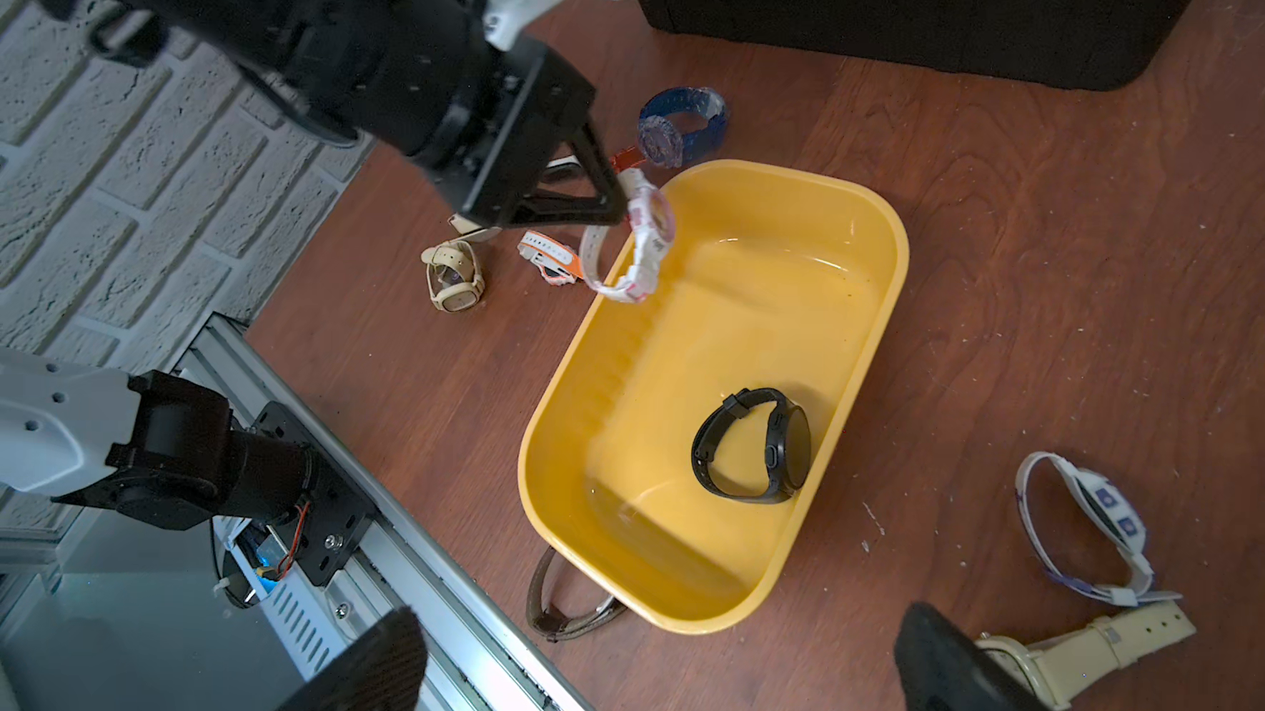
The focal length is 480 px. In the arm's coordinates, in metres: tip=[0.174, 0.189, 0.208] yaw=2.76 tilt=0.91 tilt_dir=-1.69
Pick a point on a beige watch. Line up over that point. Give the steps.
Beige watch: pixel (1060, 664)
Where the gripper would land: (785, 604)
Offset right in the image ≈ 0.117 m
Offset up in the image ≈ -0.020 m
Image right, in the arm's axes = (cos(yaw), sin(yaw)) = (cos(2.76), sin(2.76)) = (-0.928, 0.372)
Image up, in the arm's axes = (-sin(yaw), cos(yaw)) = (-0.372, -0.928)
Move = offset right × image right + offset up × image up = 0.117 × (-0.928, 0.372) + (-0.020) × (-0.372, -0.928) = (-0.101, 0.062) m
New position = tip + move = (0.174, 0.189) + (-0.101, 0.062) = (0.073, 0.251) m
Length of the move = √((-0.101)² + 0.062²) = 0.119 m
Lined up already (within 0.02 m)? 0.119 ≥ 0.02, so no
